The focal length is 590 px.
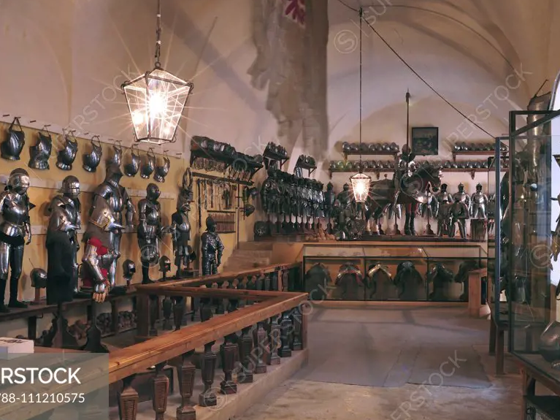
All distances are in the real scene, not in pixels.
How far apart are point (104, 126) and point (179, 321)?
2875mm

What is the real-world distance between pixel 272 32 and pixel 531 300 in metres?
3.25

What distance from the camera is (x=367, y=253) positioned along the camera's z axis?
10276 mm

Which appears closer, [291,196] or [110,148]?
[110,148]

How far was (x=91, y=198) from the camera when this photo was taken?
23.3ft

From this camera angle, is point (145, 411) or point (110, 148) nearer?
point (145, 411)

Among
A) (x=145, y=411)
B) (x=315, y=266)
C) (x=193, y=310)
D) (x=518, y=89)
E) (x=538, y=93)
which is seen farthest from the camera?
(x=518, y=89)

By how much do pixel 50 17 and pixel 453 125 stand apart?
43.2 ft

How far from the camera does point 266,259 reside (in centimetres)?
1054

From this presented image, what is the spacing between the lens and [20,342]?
283 centimetres

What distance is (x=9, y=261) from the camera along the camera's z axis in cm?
560

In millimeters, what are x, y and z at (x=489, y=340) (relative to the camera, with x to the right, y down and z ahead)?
(2265, 1406, 6454)

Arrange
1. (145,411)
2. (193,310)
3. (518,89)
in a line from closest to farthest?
(145,411), (193,310), (518,89)

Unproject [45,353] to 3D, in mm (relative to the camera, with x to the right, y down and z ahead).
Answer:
(-1148, 701, 2881)

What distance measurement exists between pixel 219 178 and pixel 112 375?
7.95 m

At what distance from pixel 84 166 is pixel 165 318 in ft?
6.81

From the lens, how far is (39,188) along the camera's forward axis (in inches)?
249

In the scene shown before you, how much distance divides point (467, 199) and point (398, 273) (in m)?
6.10

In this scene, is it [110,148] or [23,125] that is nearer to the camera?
[23,125]

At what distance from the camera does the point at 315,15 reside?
6857 mm

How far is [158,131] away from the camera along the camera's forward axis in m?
4.34

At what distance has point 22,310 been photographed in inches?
217

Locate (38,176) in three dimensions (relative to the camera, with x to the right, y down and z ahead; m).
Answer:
(-2.58, -0.36, 6.32)
